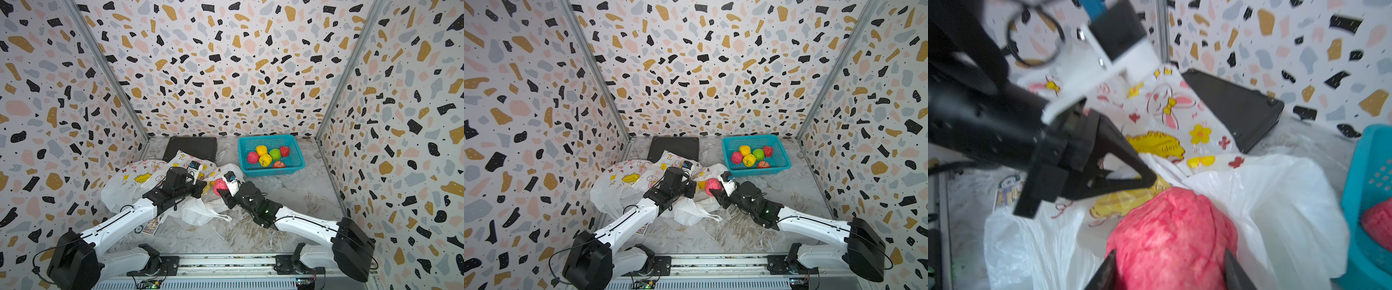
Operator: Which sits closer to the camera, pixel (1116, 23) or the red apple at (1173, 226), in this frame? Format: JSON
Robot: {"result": "red apple at (1173, 226)"}
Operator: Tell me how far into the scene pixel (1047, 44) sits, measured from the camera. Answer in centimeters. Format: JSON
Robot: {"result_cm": 52.0}
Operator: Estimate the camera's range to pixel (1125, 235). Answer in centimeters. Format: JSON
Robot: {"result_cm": 9.0}
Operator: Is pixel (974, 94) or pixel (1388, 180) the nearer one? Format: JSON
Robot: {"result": "pixel (974, 94)"}
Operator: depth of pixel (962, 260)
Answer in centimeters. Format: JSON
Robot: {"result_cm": 30.7}
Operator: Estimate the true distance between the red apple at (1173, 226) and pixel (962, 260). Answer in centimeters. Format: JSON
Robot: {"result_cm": 41.0}
